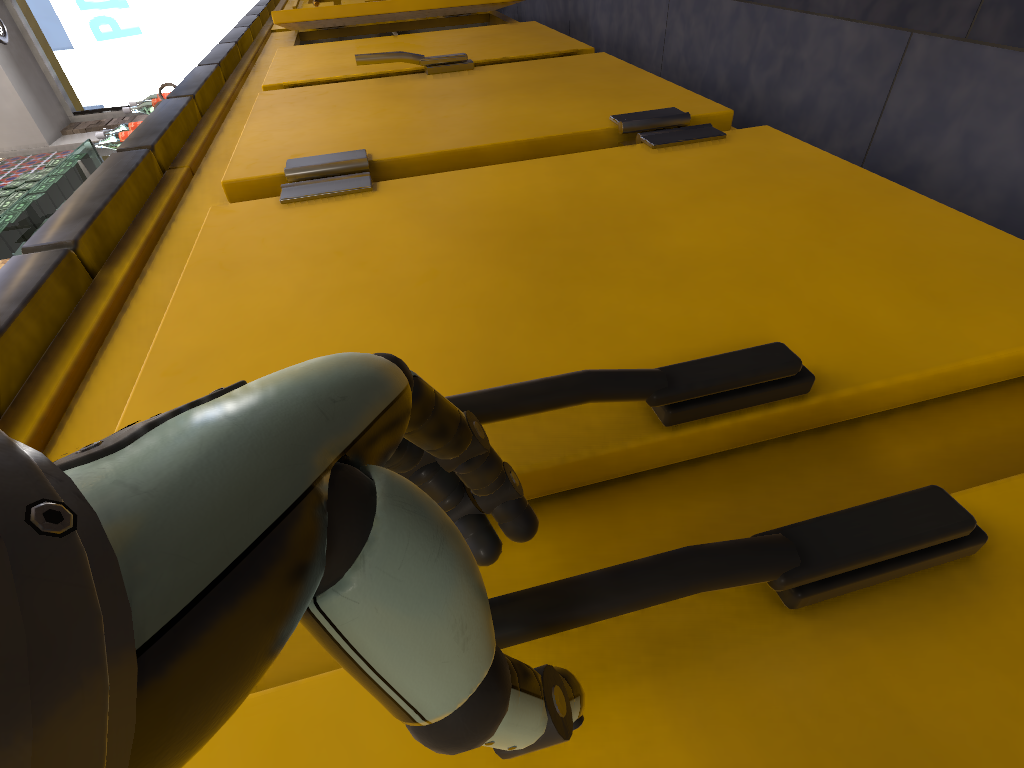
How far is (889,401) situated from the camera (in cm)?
31.6

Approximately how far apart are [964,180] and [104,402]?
2.843 feet

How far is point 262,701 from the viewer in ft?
0.638

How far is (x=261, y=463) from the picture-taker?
0.240ft

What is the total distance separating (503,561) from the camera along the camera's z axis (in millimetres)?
265

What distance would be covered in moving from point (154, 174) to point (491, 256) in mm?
516

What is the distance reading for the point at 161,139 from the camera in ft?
2.347

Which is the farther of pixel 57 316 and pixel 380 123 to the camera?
pixel 380 123

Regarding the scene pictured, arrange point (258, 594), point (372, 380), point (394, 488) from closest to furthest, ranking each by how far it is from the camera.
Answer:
point (258, 594), point (394, 488), point (372, 380)

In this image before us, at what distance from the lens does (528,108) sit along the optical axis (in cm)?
77.0

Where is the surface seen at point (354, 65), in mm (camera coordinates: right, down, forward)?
(-320, -647, 1077)

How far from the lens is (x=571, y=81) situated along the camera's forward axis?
879 mm

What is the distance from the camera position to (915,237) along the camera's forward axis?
1.400 ft

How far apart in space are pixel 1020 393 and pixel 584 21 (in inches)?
60.66

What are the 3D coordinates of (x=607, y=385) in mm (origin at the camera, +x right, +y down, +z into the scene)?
(47, 1, 261)

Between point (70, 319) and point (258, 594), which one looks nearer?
point (258, 594)

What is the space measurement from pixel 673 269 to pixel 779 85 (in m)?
0.648

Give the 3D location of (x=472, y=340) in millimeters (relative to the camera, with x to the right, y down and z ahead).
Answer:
(-26, -29, 354)

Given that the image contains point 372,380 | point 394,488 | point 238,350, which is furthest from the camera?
point 238,350

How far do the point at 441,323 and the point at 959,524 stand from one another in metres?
0.294

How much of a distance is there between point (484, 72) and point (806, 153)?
2.041 ft

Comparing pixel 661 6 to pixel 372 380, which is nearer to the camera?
pixel 372 380

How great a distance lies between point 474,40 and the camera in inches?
48.15
